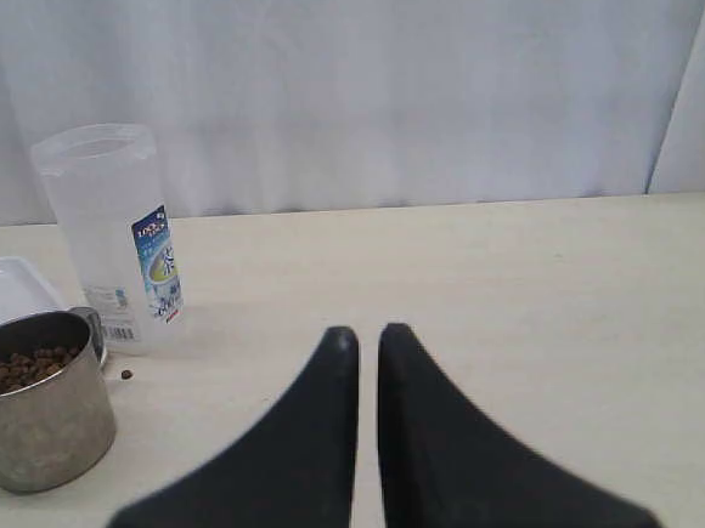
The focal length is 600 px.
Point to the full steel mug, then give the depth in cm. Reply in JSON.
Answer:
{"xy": [34, 408], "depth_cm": 34.8}

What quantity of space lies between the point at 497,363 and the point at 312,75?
369 millimetres

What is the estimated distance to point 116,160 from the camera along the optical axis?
1.357 ft

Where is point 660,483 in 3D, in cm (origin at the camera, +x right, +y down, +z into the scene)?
(17.8, 12.7, 35.8)

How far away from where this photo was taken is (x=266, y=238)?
0.67 metres

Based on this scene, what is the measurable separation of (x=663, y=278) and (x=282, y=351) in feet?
1.14

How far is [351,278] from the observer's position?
1.904 feet

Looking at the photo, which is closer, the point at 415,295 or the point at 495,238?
the point at 415,295

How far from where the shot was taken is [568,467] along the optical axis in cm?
37.2

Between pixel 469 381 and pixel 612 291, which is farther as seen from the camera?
pixel 612 291

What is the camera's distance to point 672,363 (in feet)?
1.48

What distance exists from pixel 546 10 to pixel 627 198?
0.24m

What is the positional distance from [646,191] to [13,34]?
72.6 centimetres

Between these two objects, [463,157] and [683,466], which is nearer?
[683,466]

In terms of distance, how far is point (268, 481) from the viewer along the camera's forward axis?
2.54 inches

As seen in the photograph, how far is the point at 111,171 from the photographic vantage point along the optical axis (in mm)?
414

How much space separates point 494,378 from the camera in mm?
445

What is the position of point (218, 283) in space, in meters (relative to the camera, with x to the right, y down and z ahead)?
(-0.131, 0.019, 0.586)
